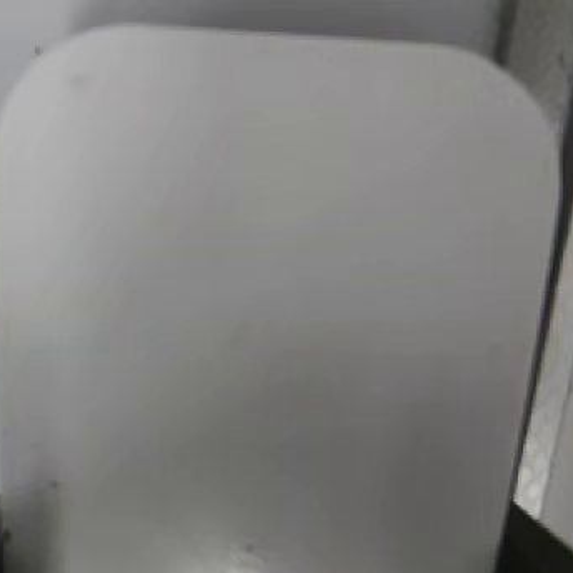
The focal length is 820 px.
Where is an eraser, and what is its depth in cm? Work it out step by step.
Position in the image: (262, 382)
Edge pixels: (0, 399), (525, 399)
Apparent size = 525 - 0 = 525 px
Real size ≈ 5.9 cm
Depth = focal length * real size / apparent size = 820 * 5.9 / 525 = 9.2 cm
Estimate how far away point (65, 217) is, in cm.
8.7
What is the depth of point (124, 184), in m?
0.086
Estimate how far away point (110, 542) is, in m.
0.097
